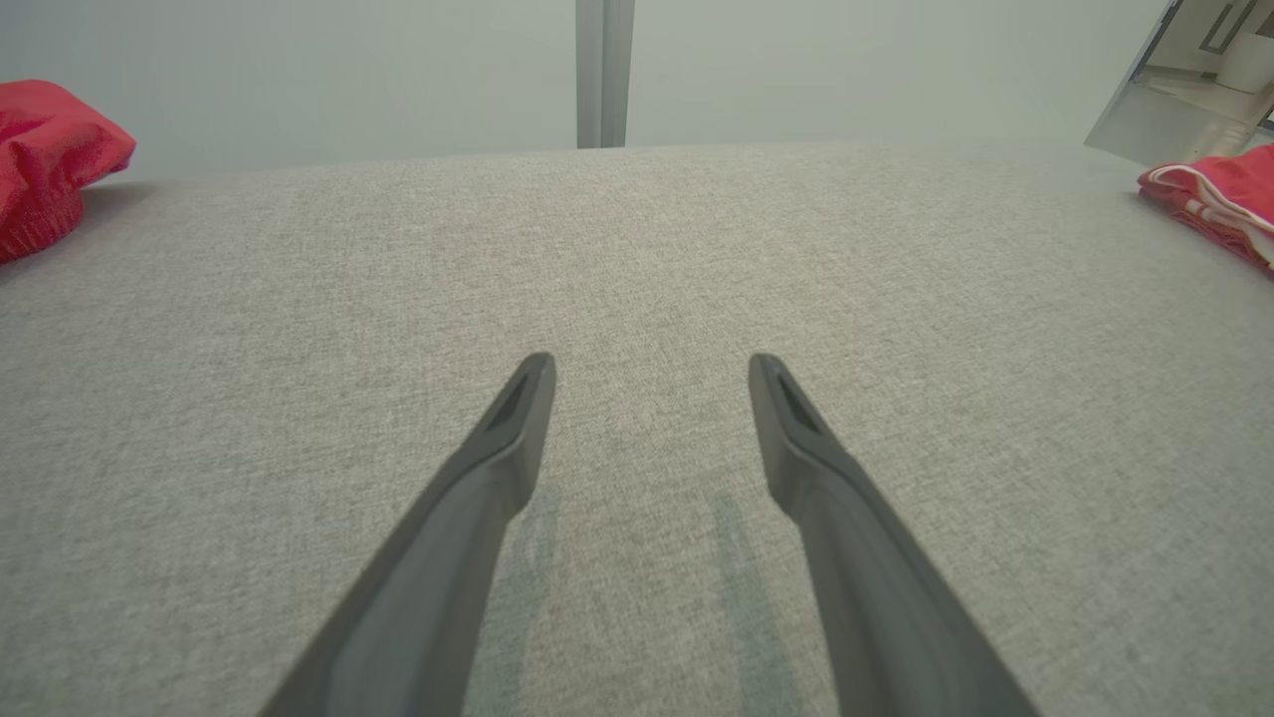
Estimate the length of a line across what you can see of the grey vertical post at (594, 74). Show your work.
Actual size ≈ 6.7 cm
Endpoints: (576, 74), (629, 74)
Size in pixels = 629 − 576 = 53 px
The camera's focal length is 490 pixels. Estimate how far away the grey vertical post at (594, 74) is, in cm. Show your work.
Distance = focal length × actual size / size in pixels = 490 × 6.7 / 53 = 61.9 cm
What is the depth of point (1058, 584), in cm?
12.3
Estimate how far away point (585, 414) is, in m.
0.15
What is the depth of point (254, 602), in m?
0.10
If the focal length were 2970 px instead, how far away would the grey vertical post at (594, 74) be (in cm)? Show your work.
Distance = focal length × actual size / size in pixels = 2970 × 6.7 / 53 = 375.5 cm
